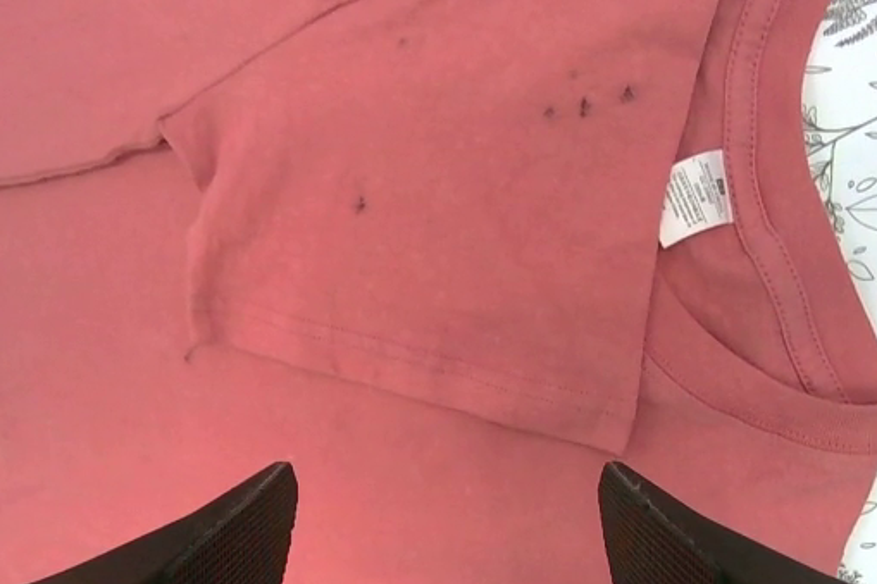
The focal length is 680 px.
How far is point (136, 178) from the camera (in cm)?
30.1
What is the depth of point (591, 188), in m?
0.24
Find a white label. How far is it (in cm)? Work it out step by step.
Pixel: (698, 202)
Endpoints: (685, 161), (697, 231)
Size in the image = √((697 − 685)² + (231 − 161)²) = 71 px
Actual size ≈ 2.5 cm
Distance from the camera = focal length × actual size / size in the image = 680 × 2.5 / 71 = 23.9 cm
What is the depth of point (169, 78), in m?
0.29
